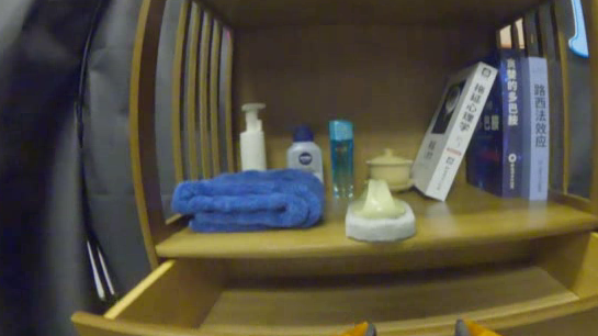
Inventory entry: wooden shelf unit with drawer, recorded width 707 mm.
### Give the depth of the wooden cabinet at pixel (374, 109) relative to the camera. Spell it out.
Sixty-eight centimetres.

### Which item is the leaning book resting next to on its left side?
The leaning book is next to a small cream-coloured lidded pot.

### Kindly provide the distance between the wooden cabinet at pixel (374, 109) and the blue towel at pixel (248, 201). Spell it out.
Thirty-eight centimetres.

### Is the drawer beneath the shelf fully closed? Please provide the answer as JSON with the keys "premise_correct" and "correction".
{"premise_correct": false, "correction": "The drawer beneath the shelf is open."}

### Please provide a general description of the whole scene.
The photo shows a wooden shelf unit with slatted sides, holding a folded towel, several bottles, a small lidded pot, a pale object on a white base and some books. Below the shelf is an open wooden drawer, and dark grey material is visible to the left. The orange tips of a gripper appear at the bottom edge.

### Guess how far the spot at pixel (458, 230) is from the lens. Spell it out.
Thirty-six centimetres.

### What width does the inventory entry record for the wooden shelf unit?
The inventory entry records a width of 707 mm.

